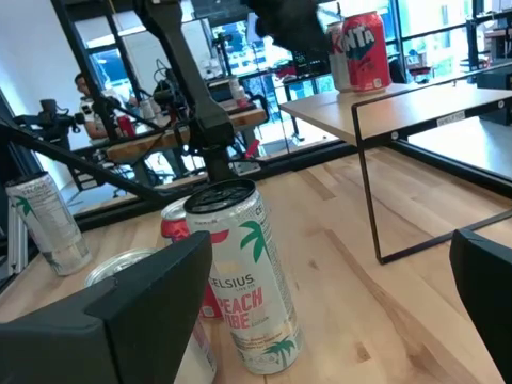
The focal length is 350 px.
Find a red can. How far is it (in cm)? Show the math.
Pixel: (364, 27)
Edge pixels: (347, 55), (385, 49)
Size in the image = sqrt((385 - 347)^2 + (55 - 49)^2) = 38 px
Actual size: about 6.0 cm
Distance = focal length * actual size / size in the image = 350 * 6.0 / 38 = 55.3 cm
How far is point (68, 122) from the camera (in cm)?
168.4
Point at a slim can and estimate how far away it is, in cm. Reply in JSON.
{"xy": [224, 208], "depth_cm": 22.9}
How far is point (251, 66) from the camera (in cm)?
276.3
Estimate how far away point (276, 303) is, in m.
0.271
